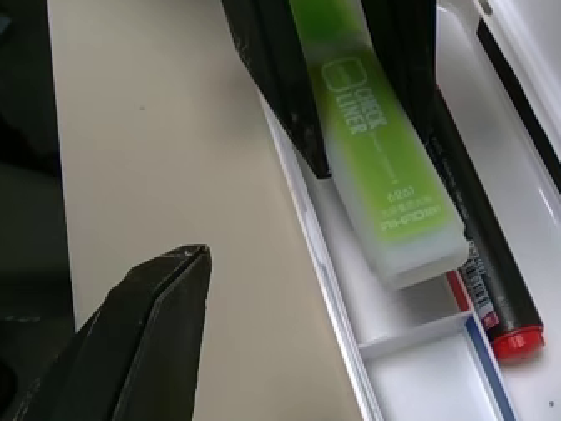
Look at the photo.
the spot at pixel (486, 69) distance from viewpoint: 23.7cm
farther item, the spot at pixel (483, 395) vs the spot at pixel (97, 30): The spot at pixel (97, 30)
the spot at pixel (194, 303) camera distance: 11.4cm
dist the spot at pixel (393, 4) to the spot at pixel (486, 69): 8.2cm
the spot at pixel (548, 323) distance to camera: 19.4cm
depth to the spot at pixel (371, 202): 16.2cm
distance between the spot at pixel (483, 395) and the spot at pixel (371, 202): 7.1cm
